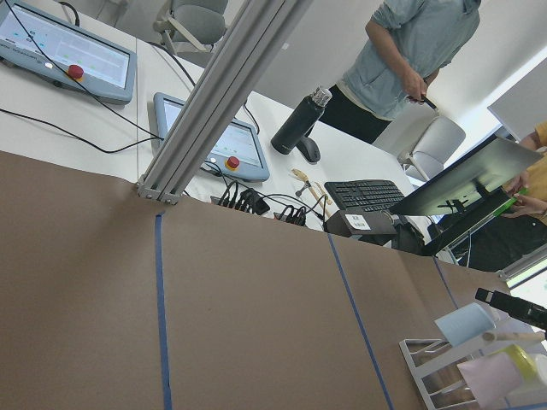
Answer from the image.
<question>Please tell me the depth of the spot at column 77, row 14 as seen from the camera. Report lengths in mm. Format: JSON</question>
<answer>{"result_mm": 1016}</answer>
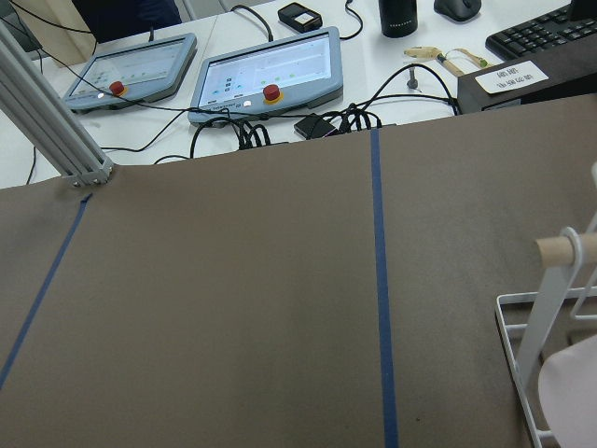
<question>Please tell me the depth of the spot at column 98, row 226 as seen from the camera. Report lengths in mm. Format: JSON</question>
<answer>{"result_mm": 560}</answer>
